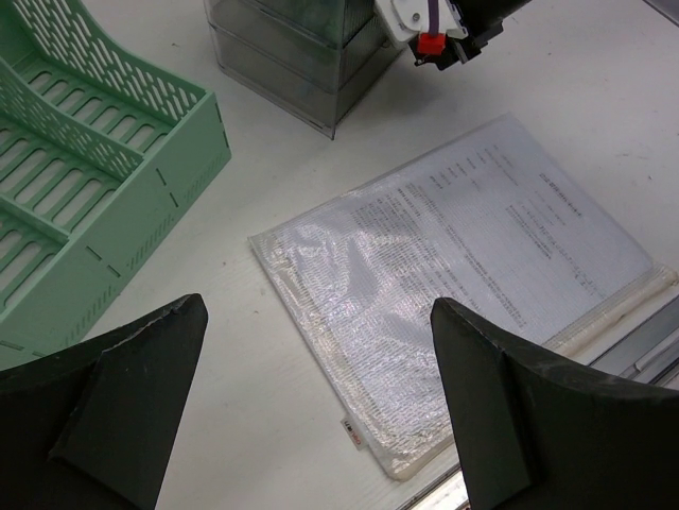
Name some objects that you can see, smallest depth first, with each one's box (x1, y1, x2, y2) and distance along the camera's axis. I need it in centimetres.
1. green plastic basket: [0, 0, 230, 369], 35.2 cm
2. white paper document: [251, 117, 654, 479], 40.9 cm

